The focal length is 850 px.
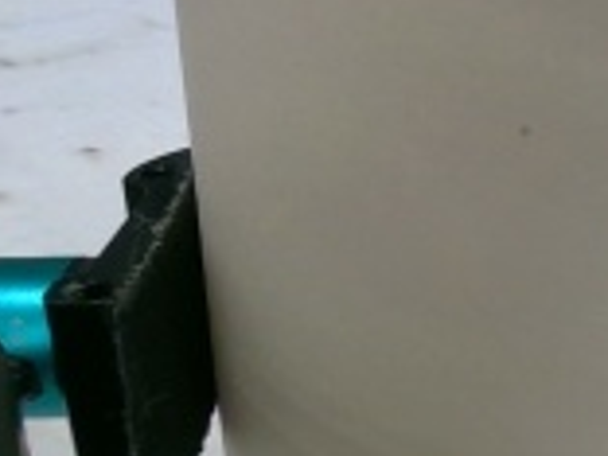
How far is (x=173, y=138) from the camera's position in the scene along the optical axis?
0.40 metres

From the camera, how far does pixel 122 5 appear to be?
1.863ft

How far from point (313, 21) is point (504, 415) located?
3.5cm

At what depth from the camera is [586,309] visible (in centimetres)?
6.2

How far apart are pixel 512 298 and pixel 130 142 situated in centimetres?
35.3

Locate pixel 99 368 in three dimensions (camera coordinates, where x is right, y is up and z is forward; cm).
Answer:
(-1.7, -1.2, 7.6)

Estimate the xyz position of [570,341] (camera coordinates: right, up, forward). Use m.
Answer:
(0.021, -0.009, 0.064)

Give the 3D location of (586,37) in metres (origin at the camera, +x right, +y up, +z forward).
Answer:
(0.018, 0.012, 0.052)

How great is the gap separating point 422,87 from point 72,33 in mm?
498

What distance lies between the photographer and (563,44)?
52mm

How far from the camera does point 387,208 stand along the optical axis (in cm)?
6.1

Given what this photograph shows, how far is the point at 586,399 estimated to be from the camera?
0.07m

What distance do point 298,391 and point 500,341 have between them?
0.02 metres

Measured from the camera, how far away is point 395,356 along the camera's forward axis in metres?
0.07

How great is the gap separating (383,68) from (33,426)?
21.5 cm

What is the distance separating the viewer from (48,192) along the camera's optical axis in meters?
0.36

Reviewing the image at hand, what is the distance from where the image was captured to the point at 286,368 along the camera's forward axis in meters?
0.08
